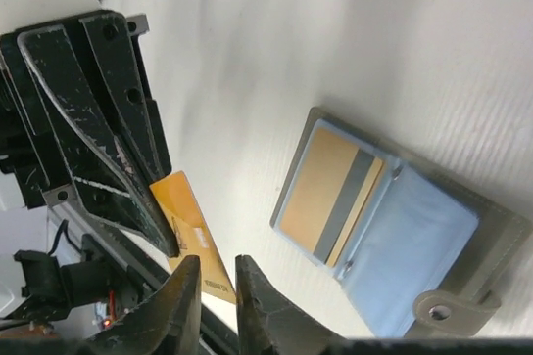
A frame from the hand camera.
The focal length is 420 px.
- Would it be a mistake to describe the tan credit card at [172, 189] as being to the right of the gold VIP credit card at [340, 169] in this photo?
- yes
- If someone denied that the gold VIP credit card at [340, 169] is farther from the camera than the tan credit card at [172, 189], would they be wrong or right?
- wrong
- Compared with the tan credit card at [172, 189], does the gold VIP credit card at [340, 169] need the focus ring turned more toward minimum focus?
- no
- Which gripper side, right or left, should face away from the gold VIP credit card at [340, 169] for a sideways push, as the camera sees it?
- left
